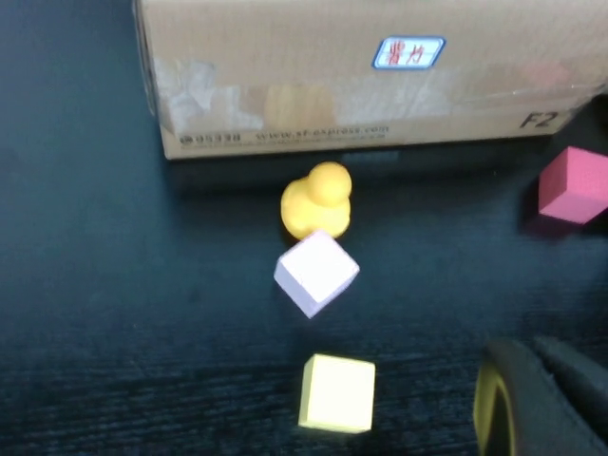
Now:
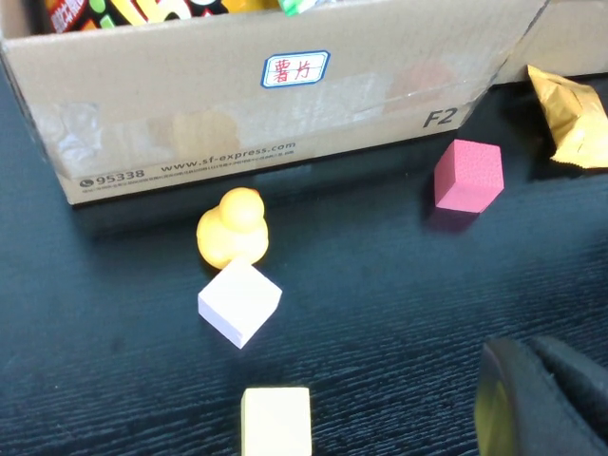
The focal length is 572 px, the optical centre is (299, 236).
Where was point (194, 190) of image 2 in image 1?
[283, 160]
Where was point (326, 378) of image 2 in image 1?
[389, 360]
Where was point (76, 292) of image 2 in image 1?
[163, 241]
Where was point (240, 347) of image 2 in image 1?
[310, 316]
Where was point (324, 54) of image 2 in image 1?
[440, 41]
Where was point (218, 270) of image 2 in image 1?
[298, 240]
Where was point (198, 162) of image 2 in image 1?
[291, 134]
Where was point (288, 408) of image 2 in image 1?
[353, 379]
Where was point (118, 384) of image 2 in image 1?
[192, 333]
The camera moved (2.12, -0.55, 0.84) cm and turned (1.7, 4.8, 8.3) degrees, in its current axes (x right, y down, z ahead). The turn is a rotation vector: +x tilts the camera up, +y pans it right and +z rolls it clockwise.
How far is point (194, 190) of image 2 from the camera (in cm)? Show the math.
Match in image 1: (283, 160)
Lens distortion: small
With the camera's turn undone = (283, 160) rotated by (-1.7, -4.8, -8.3) degrees = (225, 183)
Parallax in x = 225 − 194 = 31 px
Pixels from centre = 225 − 299 = -74 px
Depth = (focal length × move right − pixels from centre × move ahead) ÷ parallax = (572 × 2.12 − (-74) × 0.84) ÷ 31 = (1212.64 − (-62.16)) ÷ 31 = 1274.8 ÷ 31 = 41.1 cm
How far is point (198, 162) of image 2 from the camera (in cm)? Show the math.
Match in image 1: (291, 134)
Lens distortion: small
With the camera's turn undone = (291, 134) rotated by (-1.7, -4.8, -8.3) degrees = (230, 157)
Parallax in x = 230 − 198 = 32 px
Pixels from centre = 230 − 299 = -69 px
Depth = (focal length × move right − pixels from centre × move ahead) ÷ parallax = (572 × 2.12 − (-69) × 0.84) ÷ 32 = (1212.64 − (-57.96)) ÷ 32 = 1270.6 ÷ 32 = 39.7 cm
